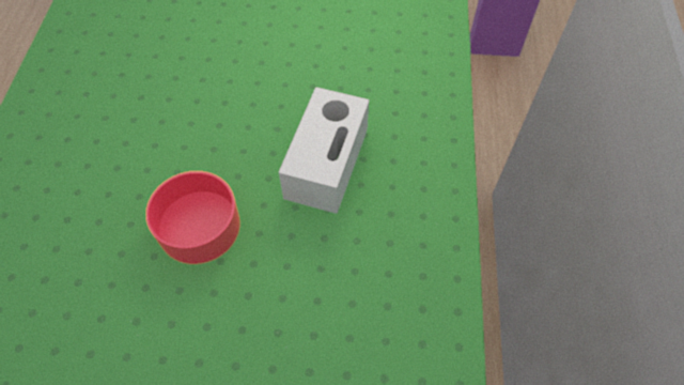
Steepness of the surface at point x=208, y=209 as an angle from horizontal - 0 deg
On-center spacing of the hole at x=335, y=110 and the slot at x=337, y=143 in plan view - 6.5 cm
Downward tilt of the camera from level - 59 deg
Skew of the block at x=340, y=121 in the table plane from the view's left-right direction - 73 deg
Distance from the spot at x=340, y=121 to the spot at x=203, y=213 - 26.2 cm
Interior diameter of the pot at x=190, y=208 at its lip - 12.5 cm
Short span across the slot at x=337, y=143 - 2.0 cm
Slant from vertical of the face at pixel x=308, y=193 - 0 deg
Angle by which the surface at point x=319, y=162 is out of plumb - 90 deg
